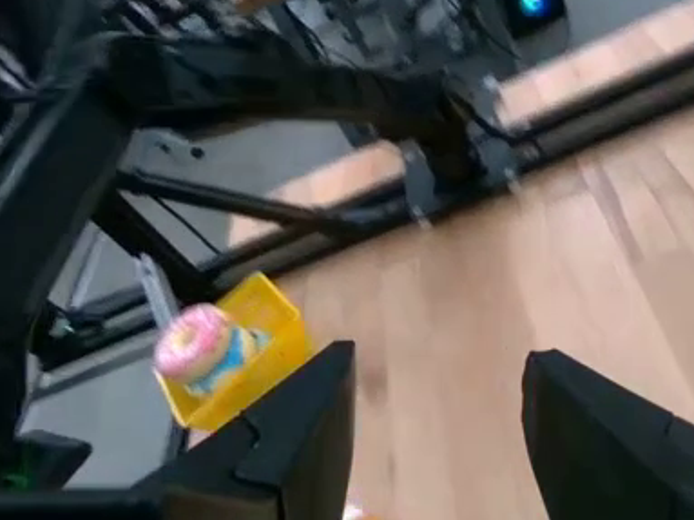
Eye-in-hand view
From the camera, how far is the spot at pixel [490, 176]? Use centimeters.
62.2
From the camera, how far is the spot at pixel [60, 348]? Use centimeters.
83.6
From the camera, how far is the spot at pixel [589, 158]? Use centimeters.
59.8
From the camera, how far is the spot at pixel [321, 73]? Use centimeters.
40.3
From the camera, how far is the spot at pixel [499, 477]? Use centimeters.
42.9
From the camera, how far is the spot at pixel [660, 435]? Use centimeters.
6.6
